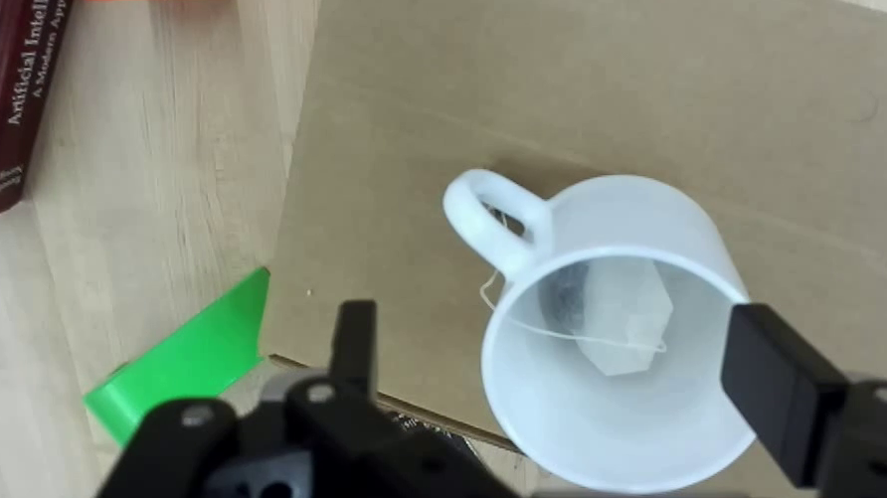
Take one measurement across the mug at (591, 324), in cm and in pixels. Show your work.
Real span ~ 7.1 cm
Endpoints: (482, 349), (744, 291)
Span in the image = sqrt((744 - 482)**2 + (349 - 291)**2) = 268 px
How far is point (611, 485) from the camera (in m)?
0.214
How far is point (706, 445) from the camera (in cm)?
21.8
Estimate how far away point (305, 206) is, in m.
0.309
